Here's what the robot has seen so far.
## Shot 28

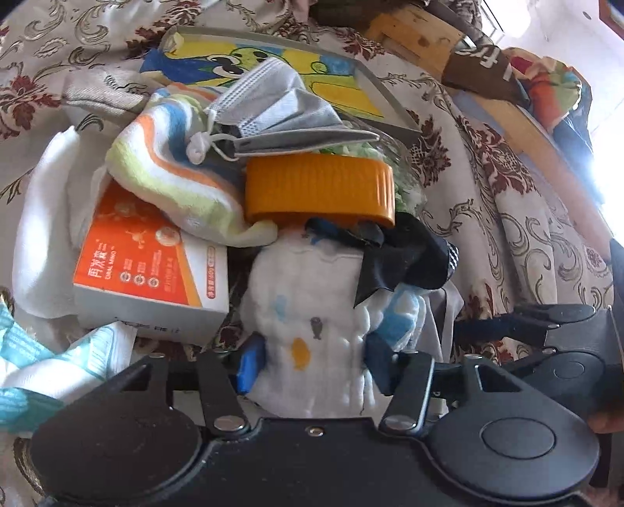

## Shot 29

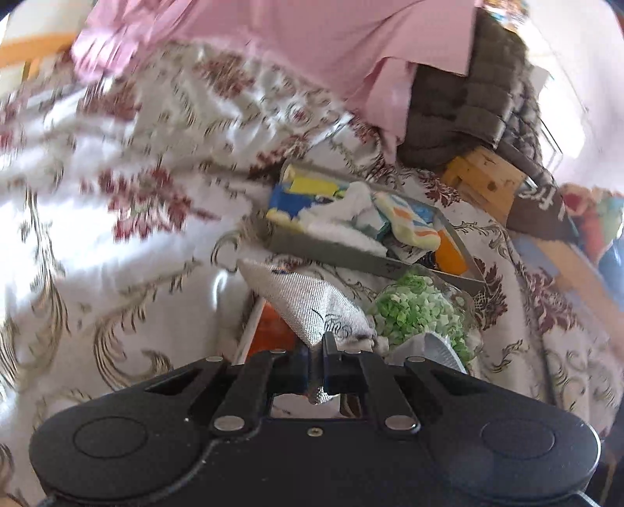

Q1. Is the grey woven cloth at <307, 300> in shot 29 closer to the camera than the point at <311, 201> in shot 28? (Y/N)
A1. Y

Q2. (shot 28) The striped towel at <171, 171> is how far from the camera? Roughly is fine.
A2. 13 cm

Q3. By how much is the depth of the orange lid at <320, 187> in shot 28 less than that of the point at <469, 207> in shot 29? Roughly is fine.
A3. 44 cm

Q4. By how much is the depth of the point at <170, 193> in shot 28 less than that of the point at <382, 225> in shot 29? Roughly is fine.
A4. 25 cm

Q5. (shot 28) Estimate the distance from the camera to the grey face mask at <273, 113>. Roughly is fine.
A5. 16 cm

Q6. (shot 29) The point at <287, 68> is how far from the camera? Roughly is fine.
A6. 63 cm

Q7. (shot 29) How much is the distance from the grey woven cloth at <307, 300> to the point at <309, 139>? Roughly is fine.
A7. 52 cm

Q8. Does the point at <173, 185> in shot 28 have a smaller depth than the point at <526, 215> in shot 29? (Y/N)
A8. Y

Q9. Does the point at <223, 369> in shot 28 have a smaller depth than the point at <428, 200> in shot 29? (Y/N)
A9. Y

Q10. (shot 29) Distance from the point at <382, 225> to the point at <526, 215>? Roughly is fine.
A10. 44 cm

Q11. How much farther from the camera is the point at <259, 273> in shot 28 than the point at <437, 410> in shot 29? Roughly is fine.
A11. 9 cm

